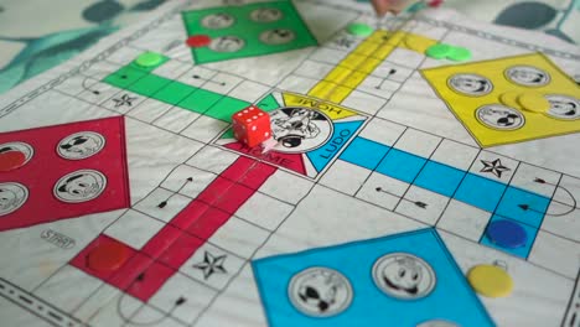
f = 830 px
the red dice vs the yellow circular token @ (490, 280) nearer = the yellow circular token
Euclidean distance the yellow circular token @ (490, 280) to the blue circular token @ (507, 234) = 1 inch
